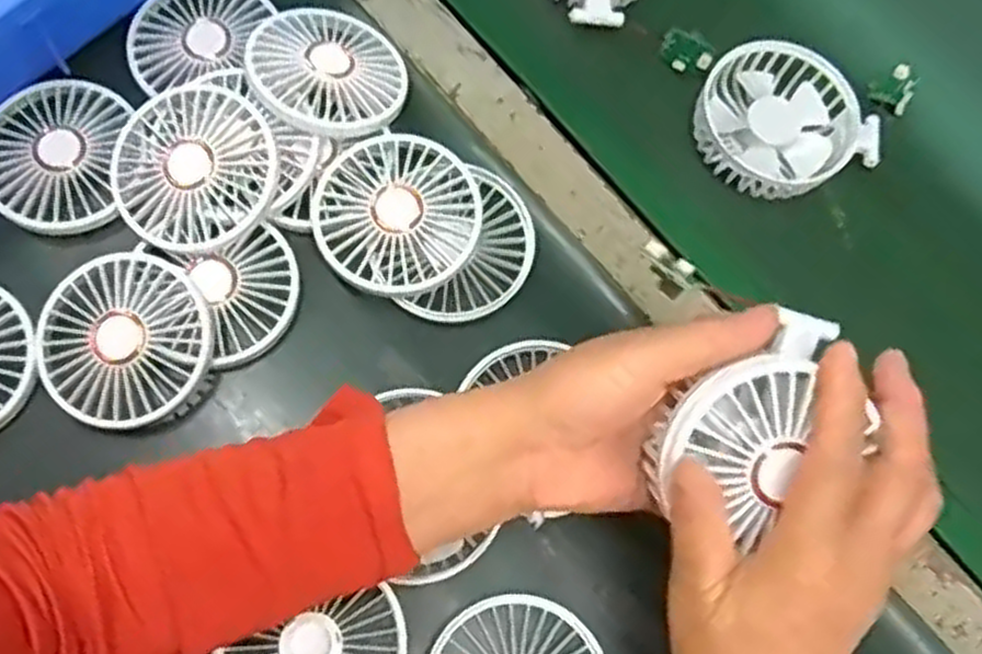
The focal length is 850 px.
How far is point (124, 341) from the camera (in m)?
0.427
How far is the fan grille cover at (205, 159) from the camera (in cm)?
44.5
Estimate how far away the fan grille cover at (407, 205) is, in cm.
45.7
